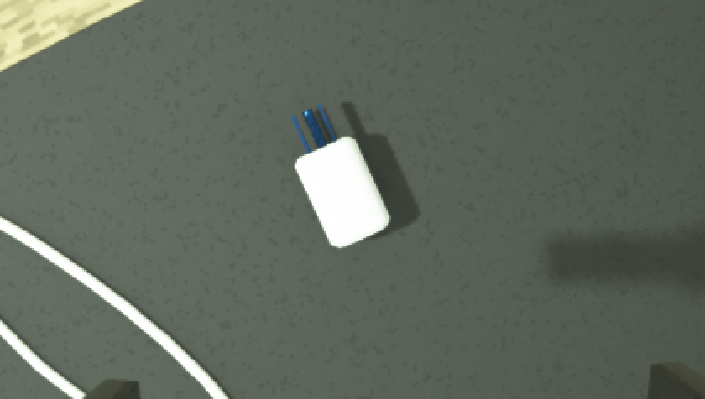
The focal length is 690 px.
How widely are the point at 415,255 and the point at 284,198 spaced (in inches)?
2.74

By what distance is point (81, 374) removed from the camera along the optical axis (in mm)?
340

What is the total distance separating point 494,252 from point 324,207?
0.304 ft

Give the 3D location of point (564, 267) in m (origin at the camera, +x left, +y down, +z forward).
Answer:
(-0.108, 0.035, 0.341)

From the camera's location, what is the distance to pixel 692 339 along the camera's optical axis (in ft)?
1.141

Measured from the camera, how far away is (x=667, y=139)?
1.103 ft

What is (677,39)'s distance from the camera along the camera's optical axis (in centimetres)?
33.1

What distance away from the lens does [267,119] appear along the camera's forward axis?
33.0 cm

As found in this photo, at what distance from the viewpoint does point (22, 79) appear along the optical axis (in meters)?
0.324

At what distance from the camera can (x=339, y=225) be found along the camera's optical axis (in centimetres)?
30.5

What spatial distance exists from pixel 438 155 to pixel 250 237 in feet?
0.327

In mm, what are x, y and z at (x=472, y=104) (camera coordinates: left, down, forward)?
(-58, -46, 332)

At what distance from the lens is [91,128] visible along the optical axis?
0.327 m
